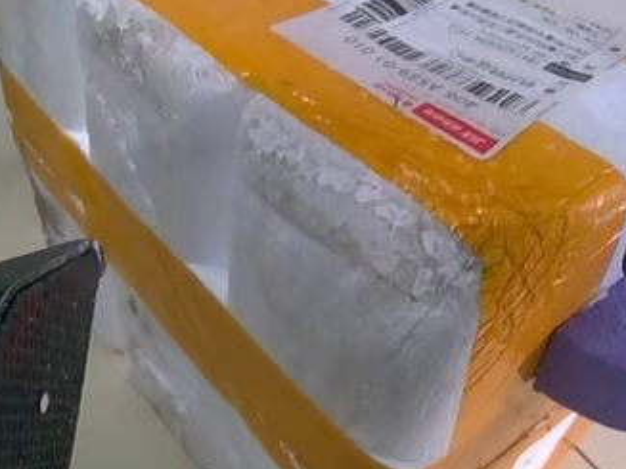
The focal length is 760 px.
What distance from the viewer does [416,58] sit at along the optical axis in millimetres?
173

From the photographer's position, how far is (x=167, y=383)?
294 mm

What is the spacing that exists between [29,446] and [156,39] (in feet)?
0.41

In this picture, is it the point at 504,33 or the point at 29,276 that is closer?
the point at 29,276

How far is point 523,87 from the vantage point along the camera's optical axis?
169 millimetres

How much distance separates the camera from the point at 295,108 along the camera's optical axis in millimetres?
155

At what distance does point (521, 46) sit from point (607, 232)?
0.06m

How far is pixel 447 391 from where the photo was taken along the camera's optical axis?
0.15m

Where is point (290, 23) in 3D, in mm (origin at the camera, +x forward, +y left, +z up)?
(182, 5, 51)

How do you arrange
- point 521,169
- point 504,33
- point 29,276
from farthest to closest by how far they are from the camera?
point 504,33 > point 521,169 > point 29,276

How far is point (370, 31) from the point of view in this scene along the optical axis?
182 mm

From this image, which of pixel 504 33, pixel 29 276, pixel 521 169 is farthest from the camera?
pixel 504 33

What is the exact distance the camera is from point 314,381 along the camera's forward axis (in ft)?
0.58

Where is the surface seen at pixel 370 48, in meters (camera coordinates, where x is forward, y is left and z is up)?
(0.176, -0.013, 0.043)

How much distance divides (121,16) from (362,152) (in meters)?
0.08

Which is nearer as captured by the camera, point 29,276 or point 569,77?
point 29,276

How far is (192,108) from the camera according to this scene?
0.17 meters

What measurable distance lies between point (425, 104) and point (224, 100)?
4.4cm

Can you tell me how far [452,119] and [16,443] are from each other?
0.11 metres

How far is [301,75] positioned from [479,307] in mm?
63

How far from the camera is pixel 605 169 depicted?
5.82 inches

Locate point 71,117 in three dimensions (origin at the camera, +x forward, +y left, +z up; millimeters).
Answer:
(238, 78, 38)

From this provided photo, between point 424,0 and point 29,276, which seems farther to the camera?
point 424,0
